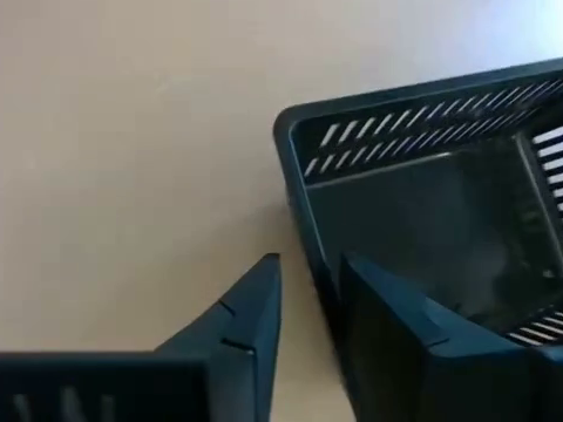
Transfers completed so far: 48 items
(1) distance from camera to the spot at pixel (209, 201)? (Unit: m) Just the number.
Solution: 0.149
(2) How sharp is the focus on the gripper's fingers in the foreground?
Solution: Somewhat blurry
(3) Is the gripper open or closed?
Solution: Open
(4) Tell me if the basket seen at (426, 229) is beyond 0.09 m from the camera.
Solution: yes
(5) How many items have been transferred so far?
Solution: So far, 48 items have been transferred.
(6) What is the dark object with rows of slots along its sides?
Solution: It is a plastic basket.
